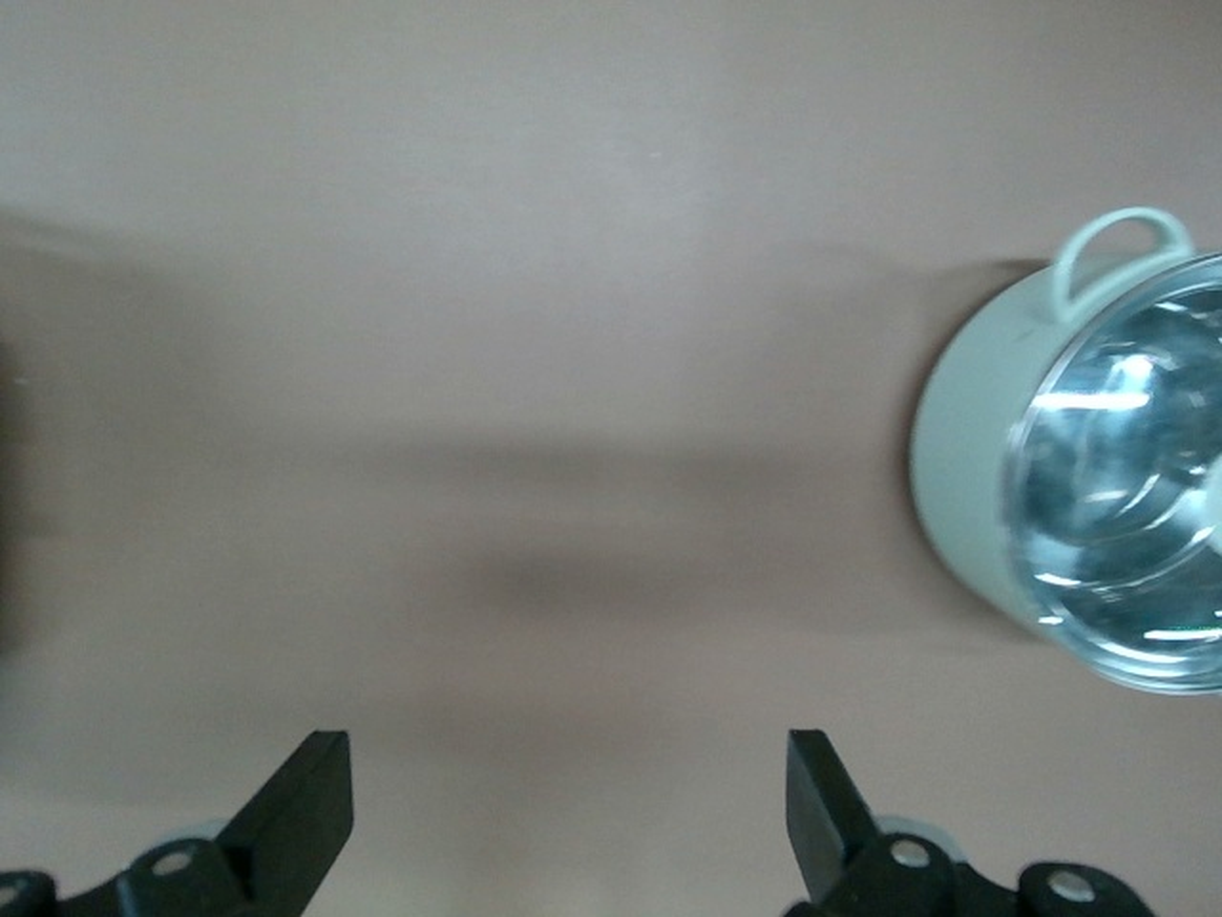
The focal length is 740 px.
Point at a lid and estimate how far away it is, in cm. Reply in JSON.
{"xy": [1114, 467], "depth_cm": 48.5}
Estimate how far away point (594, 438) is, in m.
0.50
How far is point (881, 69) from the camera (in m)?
0.46
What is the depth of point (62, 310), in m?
0.47
